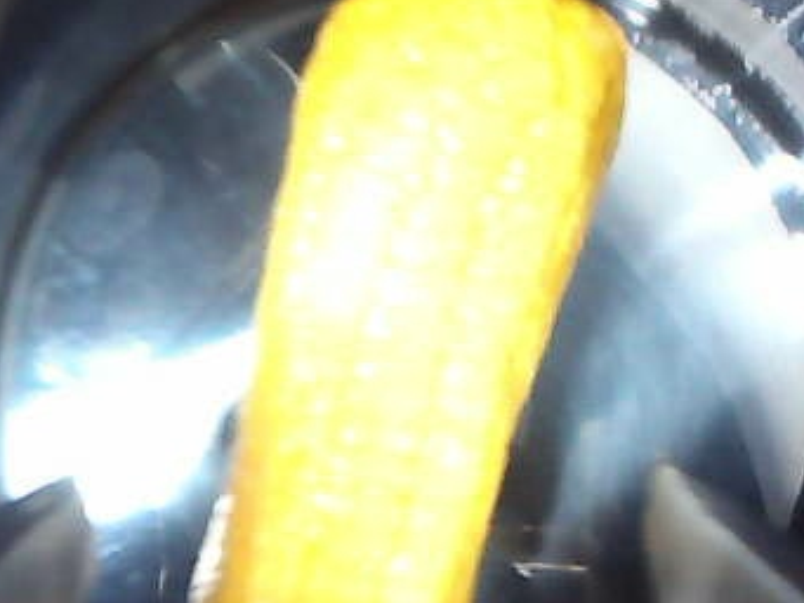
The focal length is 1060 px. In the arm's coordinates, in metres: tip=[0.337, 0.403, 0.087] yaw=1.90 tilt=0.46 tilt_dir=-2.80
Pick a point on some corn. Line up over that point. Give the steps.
Corn: pixel (413, 361)
Where the gripper would land: (371, 489)
Offset right in the image ~ 0.004 m
Offset up in the image ~ 0.015 m
Image right, in the arm's axes = (cos(yaw), sin(yaw)) = (cos(1.90), sin(1.90)) = (-0.323, 0.946)
Image up, in the arm's axes = (-sin(yaw), cos(yaw)) = (-0.946, -0.323)
Move = offset right * image right + offset up * image up = 0.004 * (-0.323, 0.946) + 0.015 * (-0.946, -0.323) = (-0.015, -0.001) m
Goal = tip + move = (0.337, 0.403) + (-0.015, -0.001) = (0.322, 0.402) m
Distance to move = sqrt((-0.015)**2 + (-0.001)**2) = 0.015 m
Lined up before the move (within 0.02 m)? 0.015 < 0.02, so yes
